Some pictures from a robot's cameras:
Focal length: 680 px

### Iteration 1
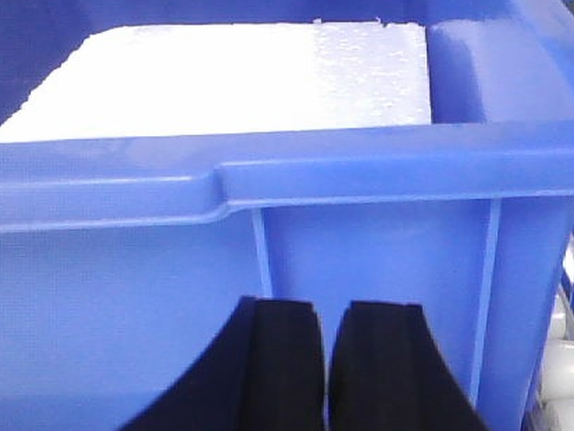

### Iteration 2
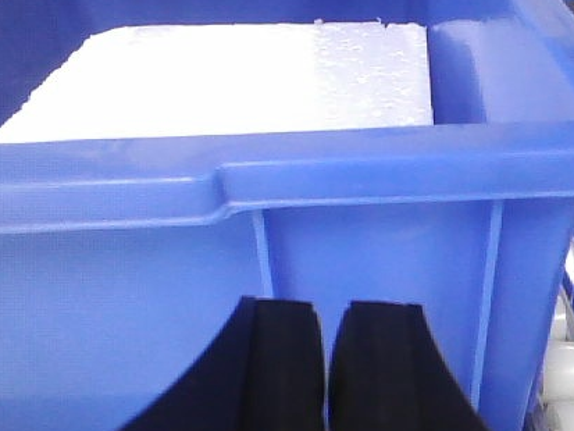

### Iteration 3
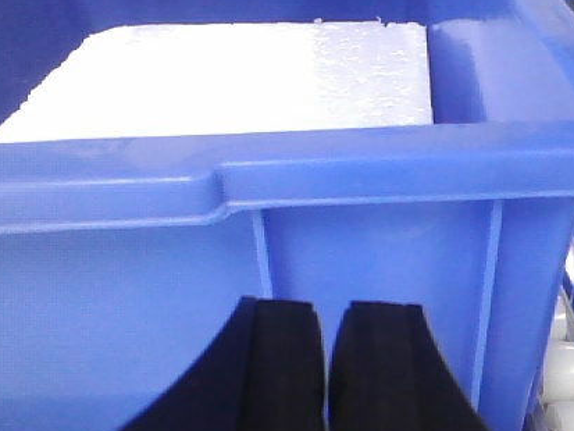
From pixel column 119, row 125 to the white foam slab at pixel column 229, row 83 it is 8 centimetres.
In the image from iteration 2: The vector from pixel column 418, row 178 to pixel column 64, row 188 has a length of 9 centimetres.
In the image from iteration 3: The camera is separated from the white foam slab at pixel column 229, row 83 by 43 centimetres.
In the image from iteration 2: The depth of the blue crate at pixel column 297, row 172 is 17 centimetres.
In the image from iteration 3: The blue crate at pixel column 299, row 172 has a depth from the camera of 17 centimetres.
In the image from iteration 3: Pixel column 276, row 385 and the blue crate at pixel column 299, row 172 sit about 8 centimetres from each other.
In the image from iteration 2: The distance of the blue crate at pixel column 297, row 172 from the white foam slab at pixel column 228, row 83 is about 28 centimetres.
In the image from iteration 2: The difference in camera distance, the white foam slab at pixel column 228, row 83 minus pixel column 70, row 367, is 19 centimetres.
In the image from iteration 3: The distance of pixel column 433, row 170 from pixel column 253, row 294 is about 8 centimetres.
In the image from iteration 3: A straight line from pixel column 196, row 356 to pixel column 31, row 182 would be 10 centimetres long.
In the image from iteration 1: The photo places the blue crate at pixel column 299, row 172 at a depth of 17 centimetres.
